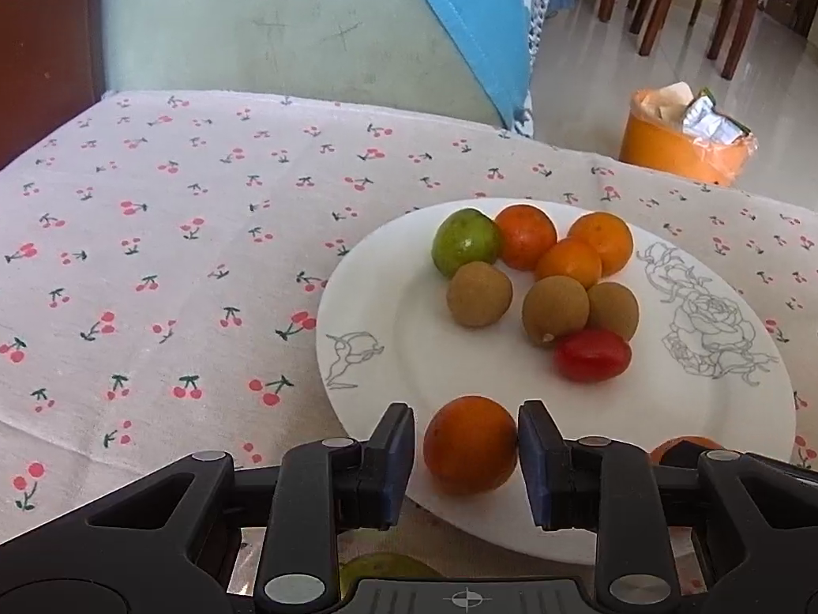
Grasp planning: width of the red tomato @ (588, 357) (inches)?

0.8 inches

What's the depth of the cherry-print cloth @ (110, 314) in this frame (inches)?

8.6 inches

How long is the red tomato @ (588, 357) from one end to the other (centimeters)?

3.1 centimeters

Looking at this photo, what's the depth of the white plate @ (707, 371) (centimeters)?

24.7 centimeters

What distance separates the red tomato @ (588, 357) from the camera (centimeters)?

22.7 centimeters

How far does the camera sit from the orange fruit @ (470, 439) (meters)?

0.142 meters

